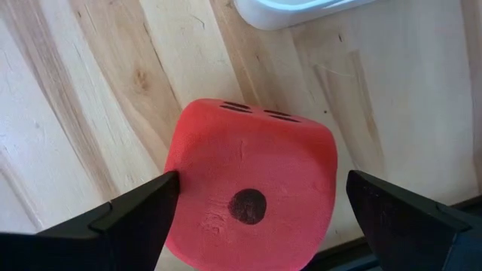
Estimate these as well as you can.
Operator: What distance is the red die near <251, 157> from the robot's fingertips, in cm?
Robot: Close to 1.3cm.
